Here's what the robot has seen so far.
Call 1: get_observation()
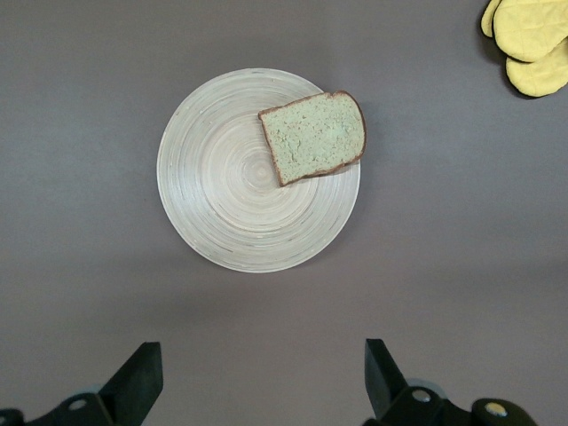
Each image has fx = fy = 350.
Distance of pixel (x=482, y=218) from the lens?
About 54.1 centimeters
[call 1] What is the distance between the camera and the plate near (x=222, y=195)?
About 54.1 centimeters
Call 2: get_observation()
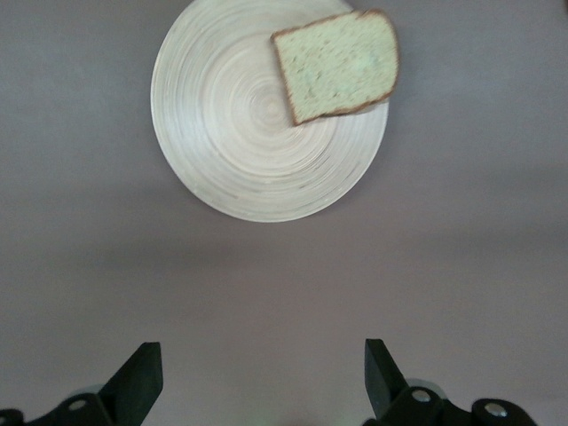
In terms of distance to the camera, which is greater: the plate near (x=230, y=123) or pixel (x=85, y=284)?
Pixel (x=85, y=284)
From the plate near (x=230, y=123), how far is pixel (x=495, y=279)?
About 46.7 centimeters
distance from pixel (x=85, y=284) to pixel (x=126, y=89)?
About 31.2 centimeters
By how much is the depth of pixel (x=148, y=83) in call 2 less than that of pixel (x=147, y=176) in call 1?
8.3 centimeters
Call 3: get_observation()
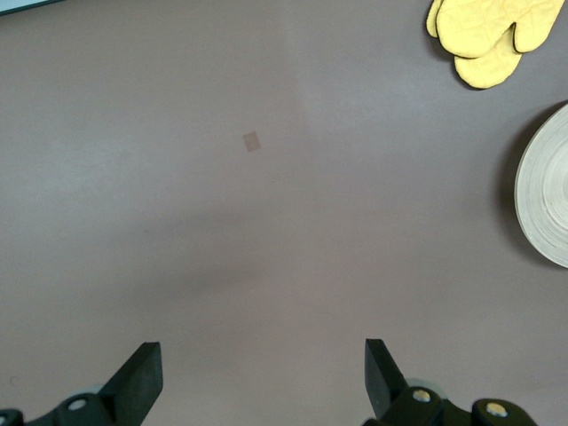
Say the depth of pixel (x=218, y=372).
About 67.7 centimeters
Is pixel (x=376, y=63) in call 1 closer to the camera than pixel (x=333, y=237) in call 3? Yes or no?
Yes
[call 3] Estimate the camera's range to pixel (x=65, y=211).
About 62.0 centimeters
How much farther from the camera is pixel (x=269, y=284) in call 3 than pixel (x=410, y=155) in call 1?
9.8 centimeters
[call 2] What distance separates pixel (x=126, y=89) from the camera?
About 47.2 centimeters
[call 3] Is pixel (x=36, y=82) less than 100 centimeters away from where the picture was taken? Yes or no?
Yes
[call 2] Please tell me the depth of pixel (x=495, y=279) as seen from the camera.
About 53.3 centimeters
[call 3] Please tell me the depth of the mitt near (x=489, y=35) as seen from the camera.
About 51.2 centimeters
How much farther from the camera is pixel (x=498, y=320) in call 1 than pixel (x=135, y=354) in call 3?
42.1 centimeters
